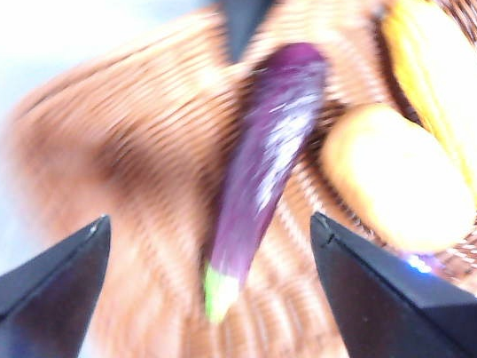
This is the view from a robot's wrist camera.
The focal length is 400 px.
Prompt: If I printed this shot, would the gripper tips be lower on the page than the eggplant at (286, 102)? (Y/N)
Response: Y

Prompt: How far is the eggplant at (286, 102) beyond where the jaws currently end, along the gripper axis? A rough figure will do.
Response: 4 inches

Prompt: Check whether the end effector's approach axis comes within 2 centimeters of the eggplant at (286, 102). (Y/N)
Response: N

